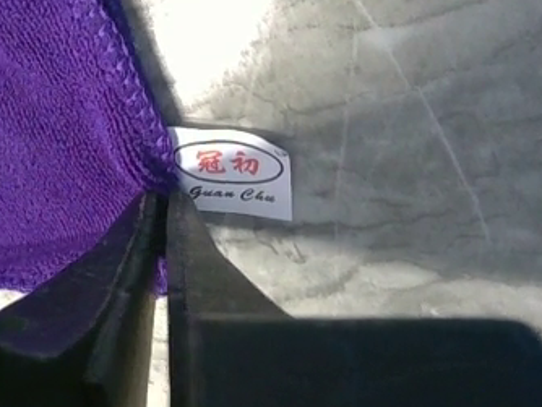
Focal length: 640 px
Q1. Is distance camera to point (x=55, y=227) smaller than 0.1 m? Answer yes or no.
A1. no

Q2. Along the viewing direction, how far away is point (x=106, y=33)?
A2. 0.124 m

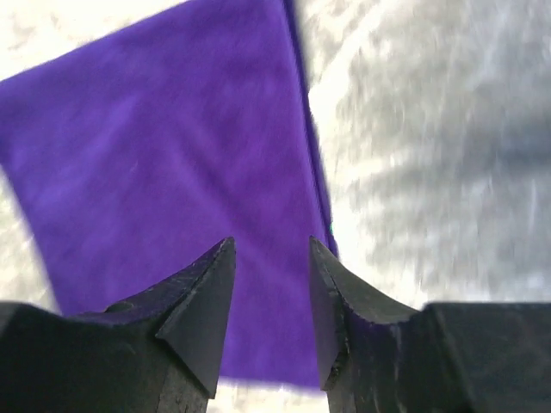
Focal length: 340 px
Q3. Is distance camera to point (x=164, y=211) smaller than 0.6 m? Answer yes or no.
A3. yes

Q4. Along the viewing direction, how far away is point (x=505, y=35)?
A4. 0.167 m

